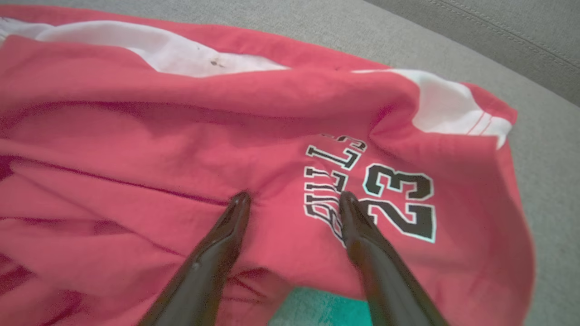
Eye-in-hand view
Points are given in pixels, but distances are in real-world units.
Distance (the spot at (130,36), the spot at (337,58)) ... 12.8 centimetres
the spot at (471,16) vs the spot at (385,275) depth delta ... 18.1 centimetres
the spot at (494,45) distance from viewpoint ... 25.2 centimetres
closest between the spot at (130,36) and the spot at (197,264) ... the spot at (197,264)
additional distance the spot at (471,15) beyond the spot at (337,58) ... 10.6 centimetres
